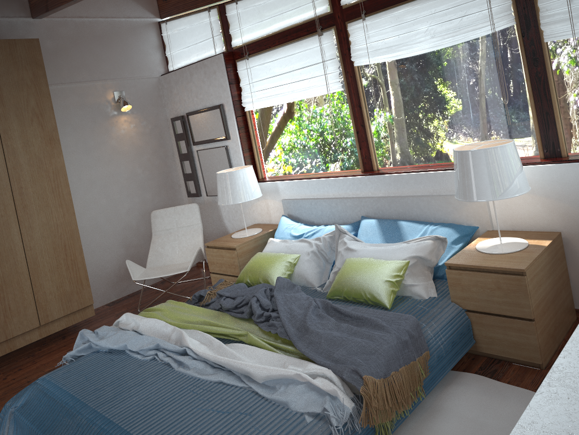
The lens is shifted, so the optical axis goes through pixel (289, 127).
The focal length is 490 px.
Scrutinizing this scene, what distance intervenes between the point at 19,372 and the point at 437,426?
307 centimetres

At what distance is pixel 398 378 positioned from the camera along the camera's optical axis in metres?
2.06

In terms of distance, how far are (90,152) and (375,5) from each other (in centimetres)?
315

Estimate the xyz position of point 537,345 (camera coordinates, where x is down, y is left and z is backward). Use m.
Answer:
(1.07, -1.22, -2.43)

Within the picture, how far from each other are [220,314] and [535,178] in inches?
81.0

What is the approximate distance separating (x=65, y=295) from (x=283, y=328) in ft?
7.84

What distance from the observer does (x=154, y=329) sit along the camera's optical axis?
3.00 m

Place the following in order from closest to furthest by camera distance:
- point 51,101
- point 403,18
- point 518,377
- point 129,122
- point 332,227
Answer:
point 518,377 → point 403,18 → point 332,227 → point 51,101 → point 129,122

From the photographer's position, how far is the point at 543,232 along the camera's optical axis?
2899mm

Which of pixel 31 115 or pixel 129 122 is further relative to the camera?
pixel 129 122

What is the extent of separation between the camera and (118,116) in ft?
17.0

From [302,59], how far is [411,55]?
104 centimetres

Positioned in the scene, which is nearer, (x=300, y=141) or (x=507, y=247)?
(x=507, y=247)

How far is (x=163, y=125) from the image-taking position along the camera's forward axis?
5.55 metres

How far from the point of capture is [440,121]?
3.45m

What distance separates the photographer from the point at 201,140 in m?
5.16

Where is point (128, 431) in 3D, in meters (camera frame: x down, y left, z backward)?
(1.28, 0.68, -2.08)

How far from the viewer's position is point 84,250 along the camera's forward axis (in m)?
4.78

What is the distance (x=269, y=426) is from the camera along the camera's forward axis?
1924 mm

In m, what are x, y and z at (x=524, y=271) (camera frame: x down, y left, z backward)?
(0.70, -1.15, -2.42)

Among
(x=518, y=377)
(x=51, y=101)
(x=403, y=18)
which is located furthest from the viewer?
(x=51, y=101)

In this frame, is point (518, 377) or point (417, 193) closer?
point (518, 377)

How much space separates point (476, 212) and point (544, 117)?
722 millimetres
